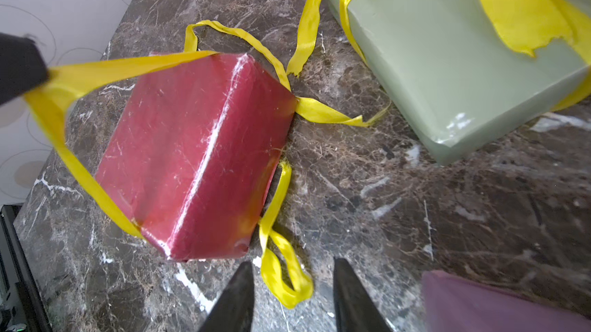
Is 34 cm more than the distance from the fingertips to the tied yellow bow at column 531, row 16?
yep
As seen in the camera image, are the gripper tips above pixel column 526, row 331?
yep
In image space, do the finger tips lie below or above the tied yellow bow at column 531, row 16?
below
